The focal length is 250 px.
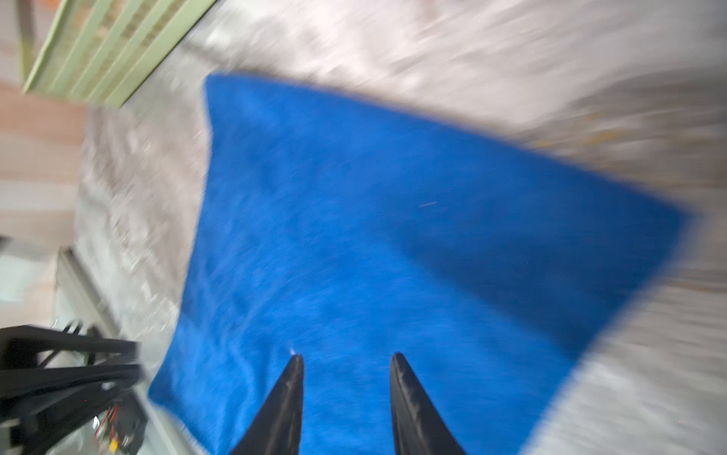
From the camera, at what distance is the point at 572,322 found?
110 millimetres

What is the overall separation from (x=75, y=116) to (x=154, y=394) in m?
0.47

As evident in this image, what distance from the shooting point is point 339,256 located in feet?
0.53

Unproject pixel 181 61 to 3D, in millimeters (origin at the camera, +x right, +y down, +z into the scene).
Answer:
(-173, -158, 264)

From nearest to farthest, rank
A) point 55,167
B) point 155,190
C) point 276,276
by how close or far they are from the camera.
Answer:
point 276,276
point 155,190
point 55,167

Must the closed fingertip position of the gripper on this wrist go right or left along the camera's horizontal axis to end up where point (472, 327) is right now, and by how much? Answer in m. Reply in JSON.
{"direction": "right", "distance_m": 0.062}

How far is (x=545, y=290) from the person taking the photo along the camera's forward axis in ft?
0.37

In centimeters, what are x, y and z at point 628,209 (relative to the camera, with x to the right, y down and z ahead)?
(11.1, -0.5, 10.0)

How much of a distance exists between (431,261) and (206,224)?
0.21m

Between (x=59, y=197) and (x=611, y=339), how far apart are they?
759 millimetres

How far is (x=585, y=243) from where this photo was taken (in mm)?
107

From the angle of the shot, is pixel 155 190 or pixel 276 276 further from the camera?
pixel 155 190

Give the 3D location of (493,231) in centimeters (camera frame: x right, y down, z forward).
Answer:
(7.0, 0.4, 12.2)

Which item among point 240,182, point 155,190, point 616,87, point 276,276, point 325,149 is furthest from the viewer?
point 155,190

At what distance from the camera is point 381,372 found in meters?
0.15

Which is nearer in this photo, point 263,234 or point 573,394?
point 573,394

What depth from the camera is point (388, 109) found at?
5.96 inches

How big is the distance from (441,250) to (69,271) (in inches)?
25.99

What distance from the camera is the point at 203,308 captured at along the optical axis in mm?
243

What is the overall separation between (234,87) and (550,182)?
0.22 m

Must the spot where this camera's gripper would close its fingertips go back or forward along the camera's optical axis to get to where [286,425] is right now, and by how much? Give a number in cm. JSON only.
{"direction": "back", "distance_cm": 2.8}

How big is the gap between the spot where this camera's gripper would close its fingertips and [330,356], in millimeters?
80

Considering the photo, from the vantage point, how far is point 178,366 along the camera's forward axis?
272mm

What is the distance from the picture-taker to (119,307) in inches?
14.08

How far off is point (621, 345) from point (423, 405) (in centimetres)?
10.0

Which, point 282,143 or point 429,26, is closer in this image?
point 429,26

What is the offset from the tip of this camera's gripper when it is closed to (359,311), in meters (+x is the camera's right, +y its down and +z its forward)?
(0.008, 0.000, 0.061)
